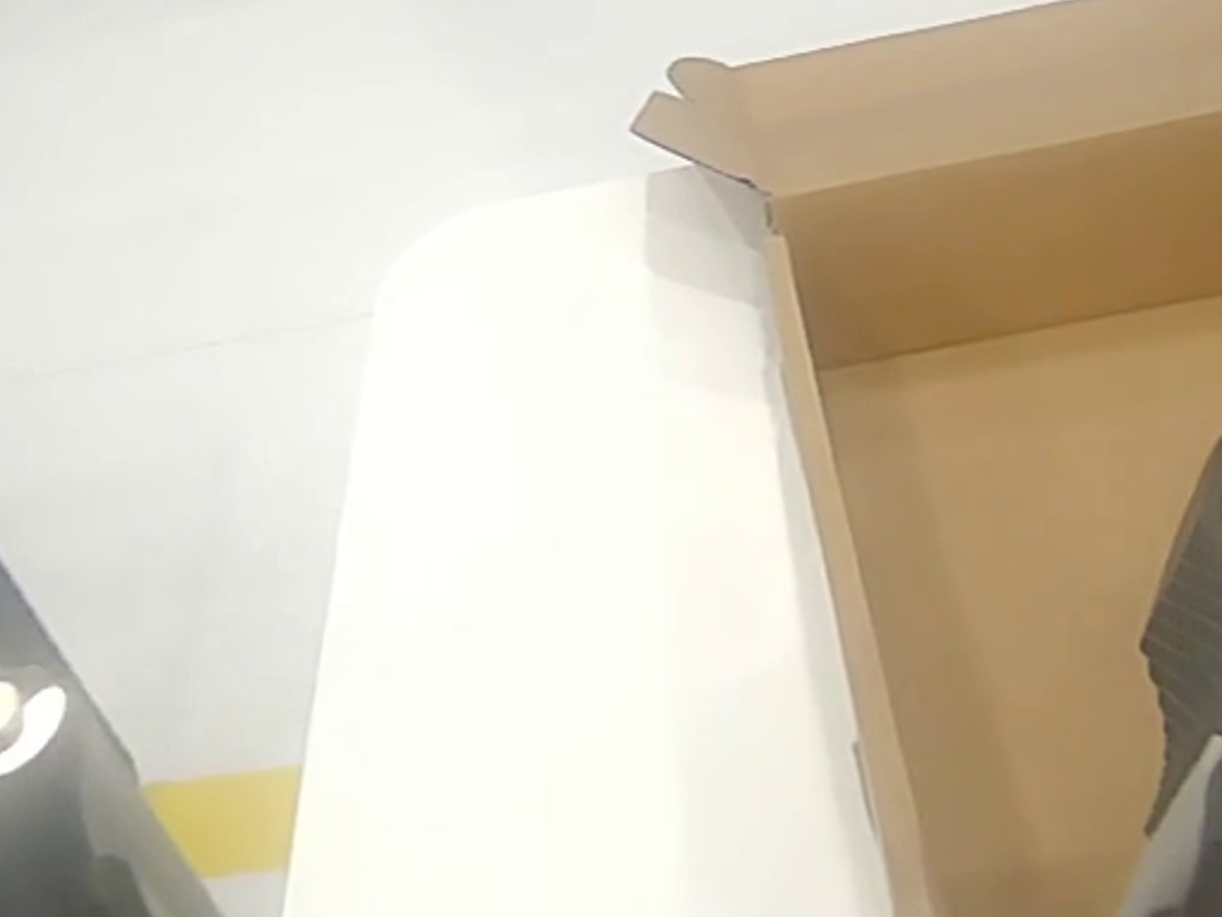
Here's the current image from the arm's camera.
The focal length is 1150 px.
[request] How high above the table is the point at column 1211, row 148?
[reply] roughly 0.057 meters
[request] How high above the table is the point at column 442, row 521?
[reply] roughly 0.000 meters
